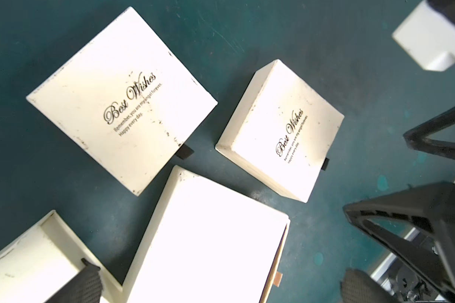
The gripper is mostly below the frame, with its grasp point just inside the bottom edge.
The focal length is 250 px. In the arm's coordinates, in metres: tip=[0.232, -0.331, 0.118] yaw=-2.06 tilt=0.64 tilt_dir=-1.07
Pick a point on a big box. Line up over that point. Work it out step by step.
Big box: pixel (208, 256)
Going straight down, the gripper lands at: (183, 234)
Gap right in the image ≈ 0.016 m
Gap up in the image ≈ -0.014 m
Image right, in the arm's axes = (cos(yaw), sin(yaw)) = (cos(-2.06), sin(-2.06)) = (-0.470, -0.883)
Image up, in the arm's axes = (-sin(yaw), cos(yaw)) = (0.883, -0.470)
Move = gap right · image right + gap up · image up = 0.016 · (-0.470, -0.883) + (-0.014) · (0.883, -0.470) = (-0.020, -0.008) m
New position = tip + move = (0.232, -0.331) + (-0.020, -0.008) = (0.212, -0.339) m
Length of the move = √((-0.020)² + (-0.008)²) = 0.022 m
Lined up before moving (within 0.02 m)? 0.022 ≥ 0.02, so no
